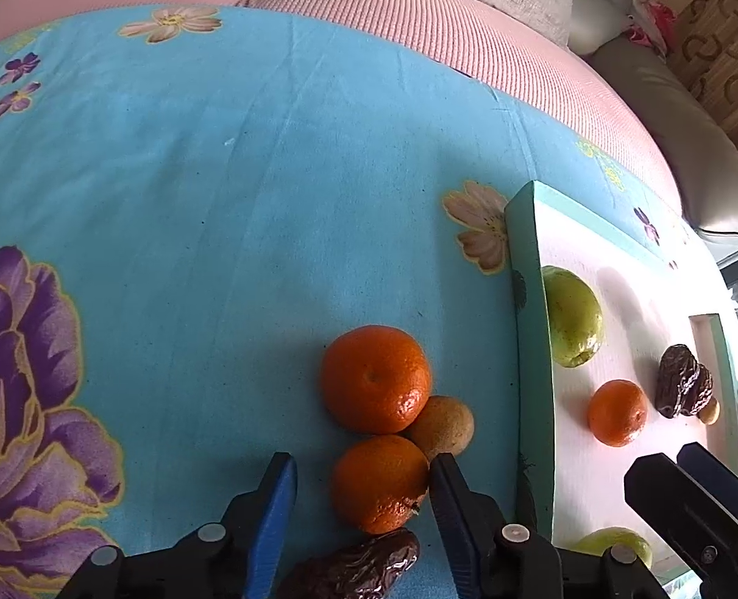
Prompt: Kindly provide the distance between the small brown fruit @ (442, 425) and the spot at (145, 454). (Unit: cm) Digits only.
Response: 10.6

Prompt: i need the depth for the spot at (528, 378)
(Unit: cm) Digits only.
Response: 16.0

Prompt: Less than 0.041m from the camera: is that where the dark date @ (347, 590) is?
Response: No.

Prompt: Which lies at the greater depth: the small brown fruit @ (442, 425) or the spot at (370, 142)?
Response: spot at (370, 142)

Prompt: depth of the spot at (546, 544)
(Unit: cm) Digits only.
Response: 6.3

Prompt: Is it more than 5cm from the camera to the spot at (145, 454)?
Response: Yes.

